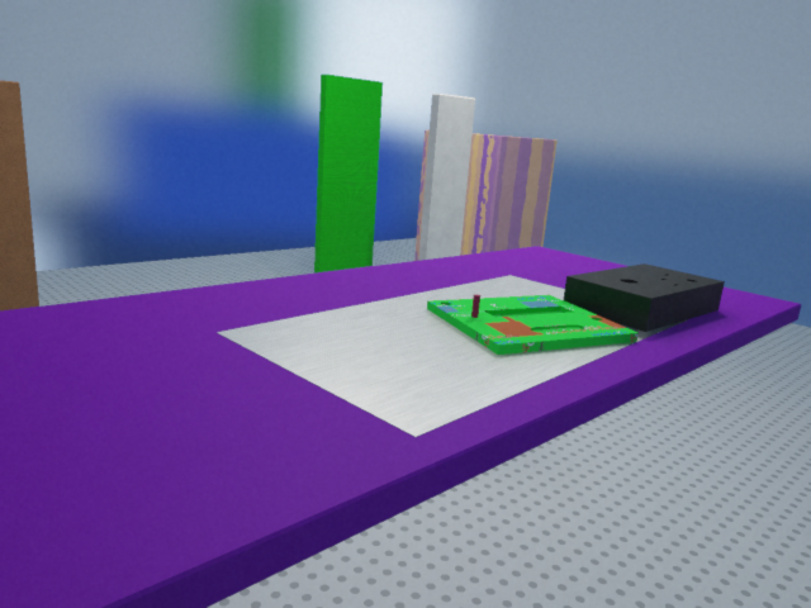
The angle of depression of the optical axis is 16°.
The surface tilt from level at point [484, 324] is 0°.
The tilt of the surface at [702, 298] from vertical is 0°.
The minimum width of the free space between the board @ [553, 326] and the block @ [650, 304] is 0.6 cm.
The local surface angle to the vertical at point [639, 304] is 0°.
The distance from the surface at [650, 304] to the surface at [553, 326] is 13.9 cm.
